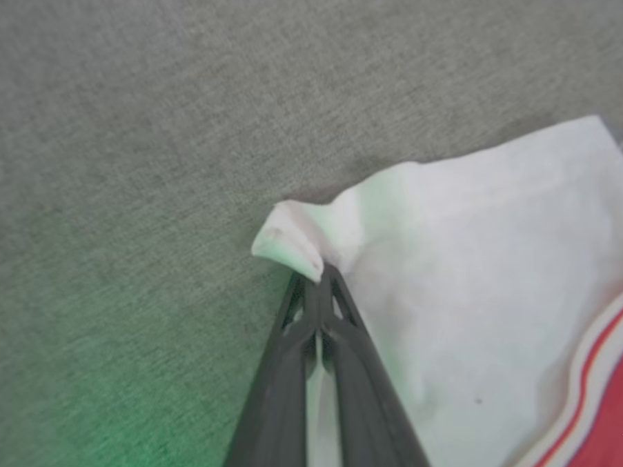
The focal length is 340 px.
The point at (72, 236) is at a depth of 4 in.
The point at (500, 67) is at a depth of 5 in.
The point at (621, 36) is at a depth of 6 in.
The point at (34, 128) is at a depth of 4 in.
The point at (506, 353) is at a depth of 4 in.
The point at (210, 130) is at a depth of 4 in.
